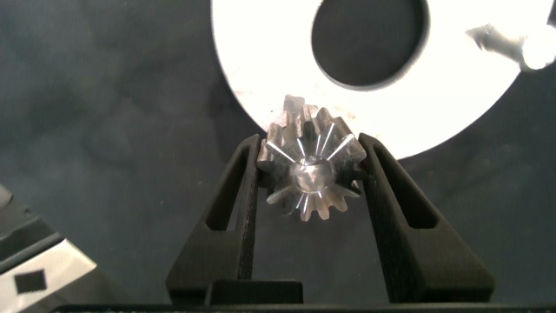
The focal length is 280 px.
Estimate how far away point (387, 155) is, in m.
0.103
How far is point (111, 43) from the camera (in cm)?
14.2
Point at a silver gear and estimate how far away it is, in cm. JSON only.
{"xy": [311, 155], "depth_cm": 10.4}
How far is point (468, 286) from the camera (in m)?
0.062
